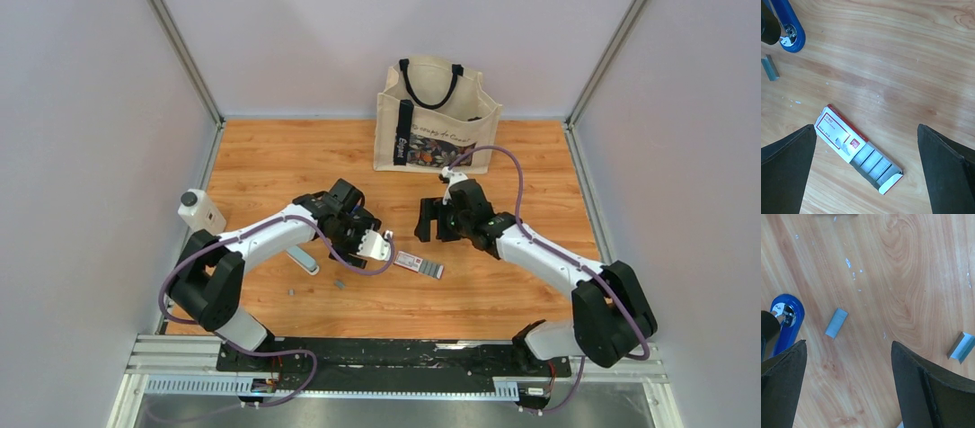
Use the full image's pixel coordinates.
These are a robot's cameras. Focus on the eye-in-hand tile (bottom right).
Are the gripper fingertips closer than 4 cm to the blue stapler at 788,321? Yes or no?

no

